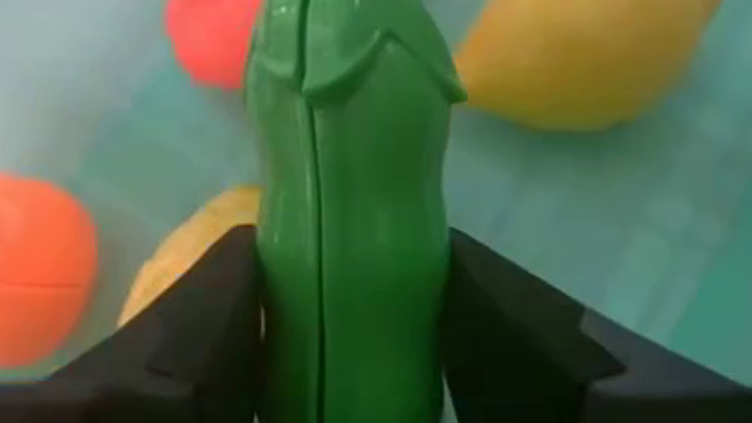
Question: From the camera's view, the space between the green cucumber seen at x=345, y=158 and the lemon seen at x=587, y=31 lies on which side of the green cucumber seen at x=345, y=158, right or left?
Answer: right

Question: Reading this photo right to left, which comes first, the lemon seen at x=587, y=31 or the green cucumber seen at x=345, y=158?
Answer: the lemon

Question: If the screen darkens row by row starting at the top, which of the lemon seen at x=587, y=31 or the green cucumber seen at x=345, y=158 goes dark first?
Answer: the lemon

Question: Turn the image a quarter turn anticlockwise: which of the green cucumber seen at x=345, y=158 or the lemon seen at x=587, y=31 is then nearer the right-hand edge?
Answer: the green cucumber

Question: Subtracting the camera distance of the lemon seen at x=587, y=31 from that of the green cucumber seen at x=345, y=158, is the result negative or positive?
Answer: negative

